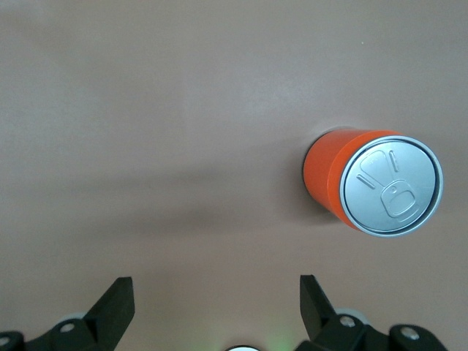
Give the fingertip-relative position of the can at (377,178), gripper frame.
right 23.7 cm / up 2.4 cm / forward 28.3 cm
